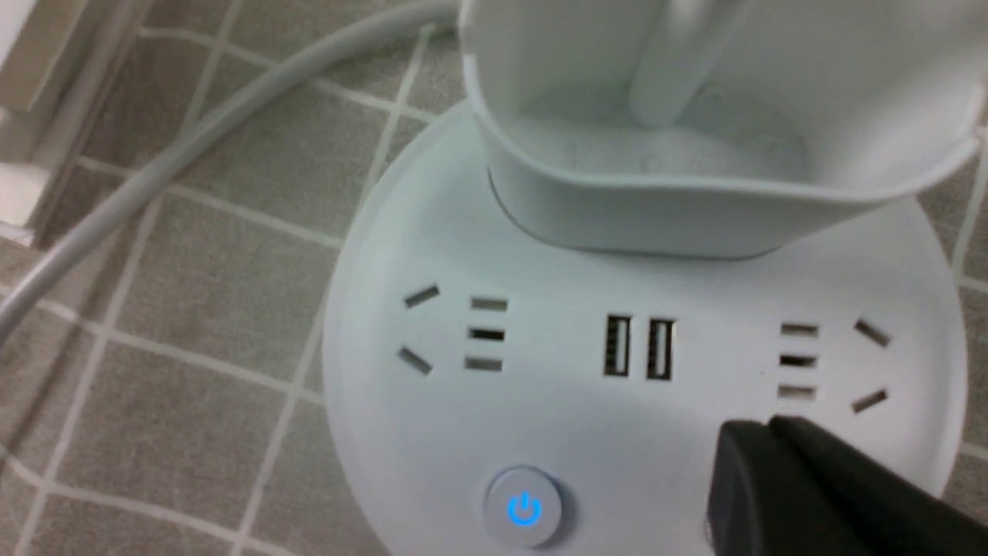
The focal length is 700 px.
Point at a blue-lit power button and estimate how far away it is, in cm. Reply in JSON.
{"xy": [522, 504], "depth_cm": 13.9}
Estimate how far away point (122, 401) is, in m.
0.176
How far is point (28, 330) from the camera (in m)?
0.179
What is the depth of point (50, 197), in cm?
18.1
